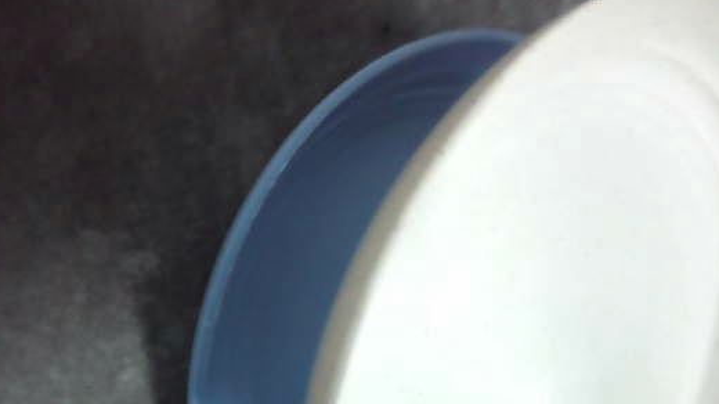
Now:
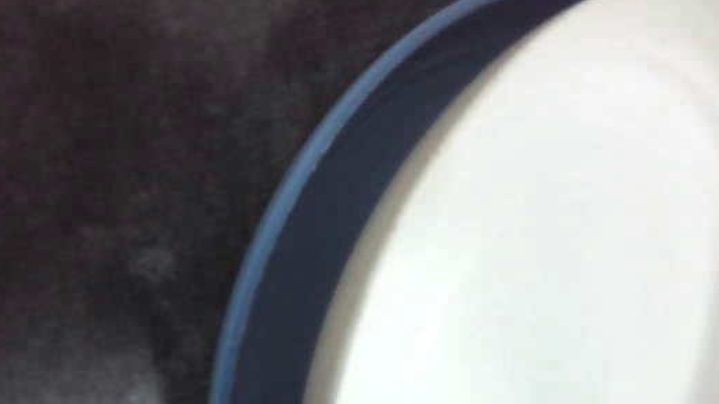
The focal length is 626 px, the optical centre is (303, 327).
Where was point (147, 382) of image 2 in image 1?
[135, 365]
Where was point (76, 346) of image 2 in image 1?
[76, 332]
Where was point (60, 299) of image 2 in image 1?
[63, 292]
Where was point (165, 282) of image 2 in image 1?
[151, 280]
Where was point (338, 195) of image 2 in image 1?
[295, 208]
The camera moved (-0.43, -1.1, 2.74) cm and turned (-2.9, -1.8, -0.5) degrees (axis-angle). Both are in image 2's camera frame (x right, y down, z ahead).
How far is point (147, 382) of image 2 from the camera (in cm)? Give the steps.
Match in image 1: (135, 365)
Lens distortion: small
Corrected for the turn = (135, 365) rotated by (2.9, 1.8, 0.5) degrees = (156, 332)
Shift in y = 332 − 382 = -50 px
Pixels from centre = 332 − 327 = 5 px
Depth = (focal length × move down − pixels from centre × move ahead) / shift = (626 × (-1.1) − 5 × 2.74) / (-50) = (-688.6 − 13.7) / (-50) = -702.3 / (-50) = 14.0 cm
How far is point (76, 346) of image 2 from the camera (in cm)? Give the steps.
Match in image 1: (76, 332)
Lens distortion: small
Corrected for the turn = (76, 332) rotated by (2.9, 1.8, 0.5) degrees = (98, 299)
Shift in y = 299 − 346 = -47 px
Pixels from centre = 299 − 327 = -28 px
Depth = (focal length × move down − pixels from centre × move ahead) / shift = (626 × (-1.1) − (-28) × 2.74) / (-47) = (-688.6 − (-76.72)) / (-47) = -611.88 / (-47) = 13.0 cm
